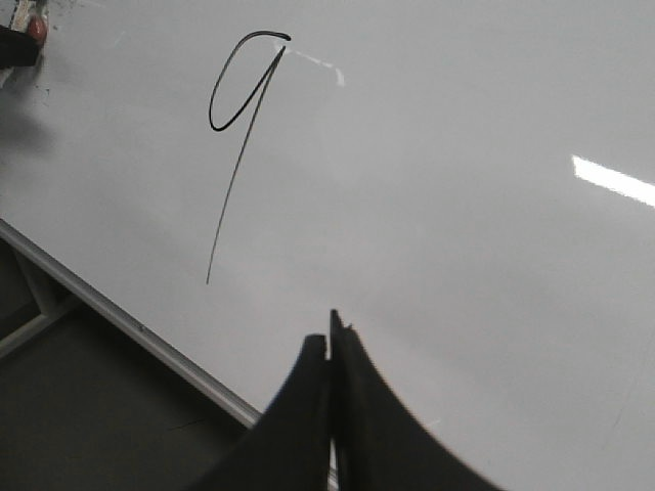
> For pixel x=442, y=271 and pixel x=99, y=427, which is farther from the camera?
It would be pixel x=99, y=427.
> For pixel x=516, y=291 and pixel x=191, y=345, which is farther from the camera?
Probably pixel x=191, y=345.
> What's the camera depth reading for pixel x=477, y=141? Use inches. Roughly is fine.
Roughly 13 inches.
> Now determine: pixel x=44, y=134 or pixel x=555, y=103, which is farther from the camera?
pixel x=44, y=134
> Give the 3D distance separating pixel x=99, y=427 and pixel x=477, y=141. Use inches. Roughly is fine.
Estimated: 40 inches.
